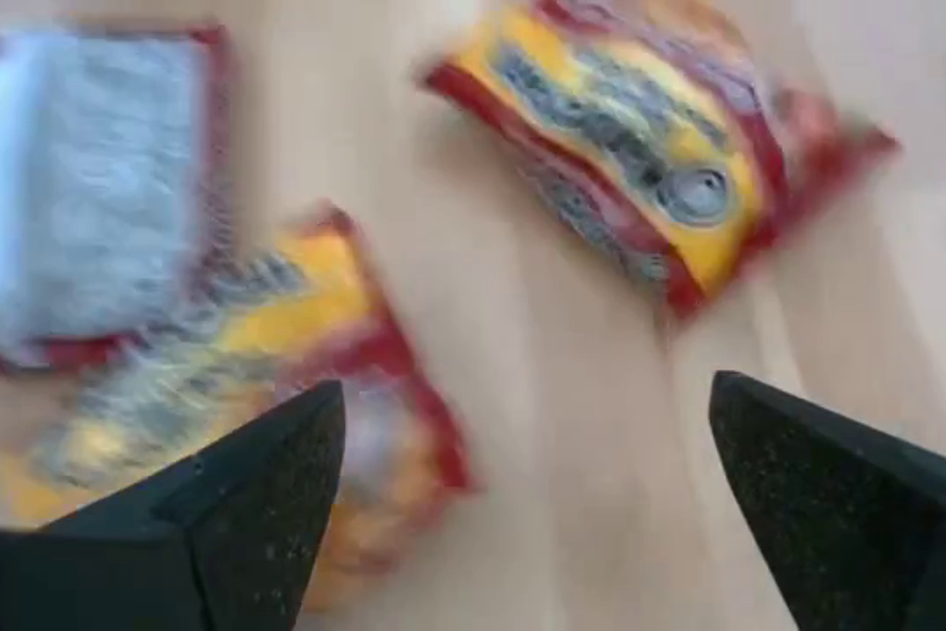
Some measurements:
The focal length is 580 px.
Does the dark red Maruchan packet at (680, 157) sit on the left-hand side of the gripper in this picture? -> No.
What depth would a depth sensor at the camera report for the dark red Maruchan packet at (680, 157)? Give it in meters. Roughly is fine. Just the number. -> 0.18
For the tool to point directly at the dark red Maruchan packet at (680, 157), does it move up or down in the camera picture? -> up
